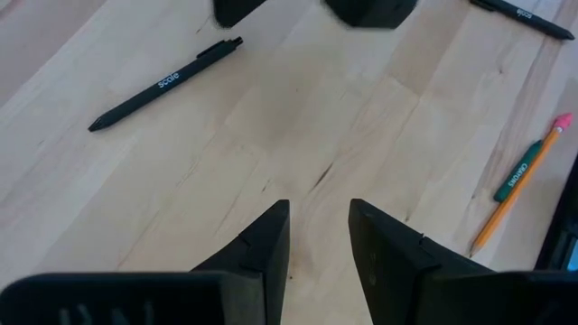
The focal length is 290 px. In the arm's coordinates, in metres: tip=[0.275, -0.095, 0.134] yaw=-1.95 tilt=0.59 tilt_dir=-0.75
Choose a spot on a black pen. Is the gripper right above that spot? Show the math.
Black pen: at (226, 46)
Going straight down, the gripper lands at: (264, 220)
Error right in the picture: about -0.038 m
Error up in the picture: about 0.150 m
Picture right, in the arm's axes = (cos(yaw), sin(yaw)) = (cos(-1.95), sin(-1.95)) = (-0.370, -0.929)
Picture up, in the arm's axes = (-sin(yaw), cos(yaw)) = (0.929, -0.370)
Move = error right * picture right + error up * picture up = -0.038 * (-0.370, -0.929) + 0.150 * (0.929, -0.370) = (0.153, -0.020) m
New position = tip + move = (0.275, -0.095) + (0.153, -0.020) = (0.428, -0.115) m
Distance to move = sqrt(0.153^2 + (-0.020)^2) = 0.154 m
Lined up (within 0.02 m)? 0.154 >= 0.02, so no
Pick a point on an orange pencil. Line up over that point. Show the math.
Orange pencil: at (563, 121)
Going straight down, the gripper lands at: (264, 220)
Error right in the picture: about 0.328 m
Error up in the picture: about 0.107 m
Picture right, in the arm's axes = (cos(yaw), sin(yaw)) = (cos(-1.95), sin(-1.95)) = (-0.370, -0.929)
Picture up, in the arm's axes = (-sin(yaw), cos(yaw)) = (0.929, -0.370)
Move = error right * picture right + error up * picture up = 0.328 * (-0.370, -0.929) + 0.107 * (0.929, -0.370) = (-0.022, -0.344) m
New position = tip + move = (0.275, -0.095) + (-0.022, -0.344) = (0.253, -0.439) m
Distance to move = sqrt((-0.022)^2 + (-0.344)^2) = 0.345 m
Already lined up (within 0.02 m)? 0.345 >= 0.02, so no
